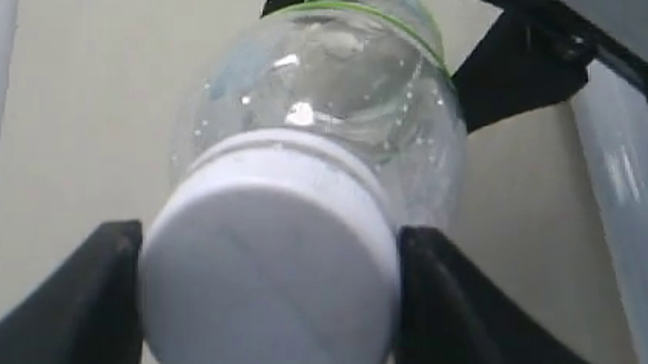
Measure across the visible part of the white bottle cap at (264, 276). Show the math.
Actual span ≈ 3.6 cm
Endpoints: (140, 276), (398, 276)
Apparent span = 398 − 140 = 258 px
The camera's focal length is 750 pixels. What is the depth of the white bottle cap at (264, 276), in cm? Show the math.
Depth = focal length × actual span ÷ apparent span = 750 × 3.6 ÷ 258 = 10.5 cm
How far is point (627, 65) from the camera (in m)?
0.219
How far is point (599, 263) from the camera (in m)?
0.282
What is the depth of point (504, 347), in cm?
8.4
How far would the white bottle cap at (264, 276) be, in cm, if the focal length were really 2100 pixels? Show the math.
Depth = focal length × actual span ÷ apparent span = 2100 × 3.6 ÷ 258 = 29.3 cm
